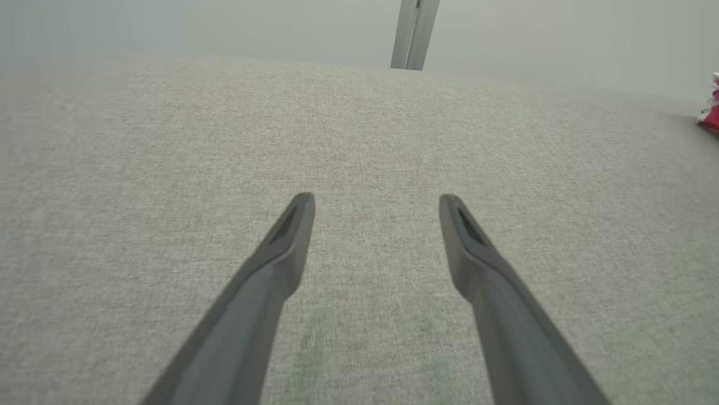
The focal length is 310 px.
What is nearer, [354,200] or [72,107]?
[354,200]

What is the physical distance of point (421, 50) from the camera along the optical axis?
2.146ft

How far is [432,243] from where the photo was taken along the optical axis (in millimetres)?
177

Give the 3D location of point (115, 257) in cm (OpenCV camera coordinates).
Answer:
(-12.0, 2.7, 15.3)

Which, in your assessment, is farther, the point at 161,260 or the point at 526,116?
the point at 526,116

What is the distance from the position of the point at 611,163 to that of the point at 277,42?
60.4 centimetres

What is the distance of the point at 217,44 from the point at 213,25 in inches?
1.42

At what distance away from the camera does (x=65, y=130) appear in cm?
21.7

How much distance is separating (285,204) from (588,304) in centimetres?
17.8

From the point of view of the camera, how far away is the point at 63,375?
0.119 m

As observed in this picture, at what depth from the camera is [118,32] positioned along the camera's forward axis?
22.67 inches

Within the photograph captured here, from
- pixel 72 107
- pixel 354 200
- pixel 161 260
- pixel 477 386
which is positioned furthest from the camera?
pixel 72 107

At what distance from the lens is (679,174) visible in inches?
10.26

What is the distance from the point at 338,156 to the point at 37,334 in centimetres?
17.6

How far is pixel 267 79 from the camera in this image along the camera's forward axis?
11.96 inches

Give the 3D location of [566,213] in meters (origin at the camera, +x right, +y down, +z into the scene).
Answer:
(0.142, 0.008, 0.206)

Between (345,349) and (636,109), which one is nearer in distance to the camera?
(345,349)

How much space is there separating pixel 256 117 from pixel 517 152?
21.6 cm

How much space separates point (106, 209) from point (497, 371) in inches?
8.00

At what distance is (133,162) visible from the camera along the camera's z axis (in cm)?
19.9

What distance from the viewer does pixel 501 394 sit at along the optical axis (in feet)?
0.203

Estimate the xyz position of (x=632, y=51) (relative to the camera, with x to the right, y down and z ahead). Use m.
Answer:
(0.666, -0.366, 0.689)

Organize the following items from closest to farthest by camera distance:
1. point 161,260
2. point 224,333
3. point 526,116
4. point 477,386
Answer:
point 224,333, point 477,386, point 161,260, point 526,116
